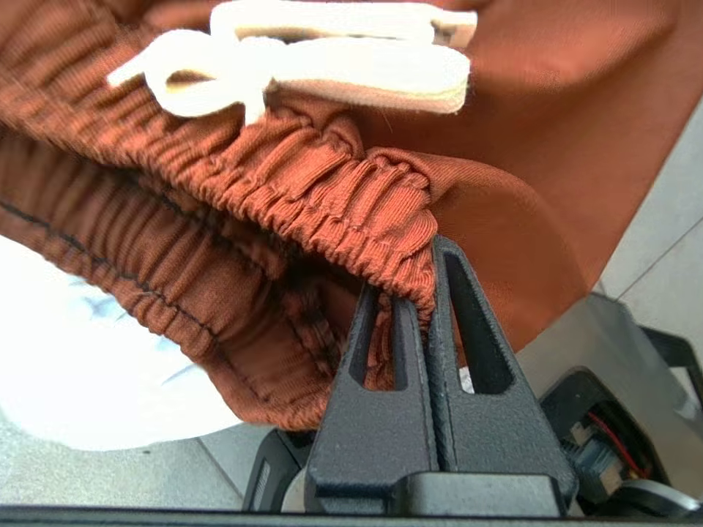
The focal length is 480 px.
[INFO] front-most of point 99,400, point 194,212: point 194,212
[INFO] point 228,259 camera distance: 119 millimeters
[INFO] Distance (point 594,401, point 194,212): 406 millimeters
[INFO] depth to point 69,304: 175 millimeters
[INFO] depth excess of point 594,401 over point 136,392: 216 millimeters
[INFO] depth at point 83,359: 181 millimeters
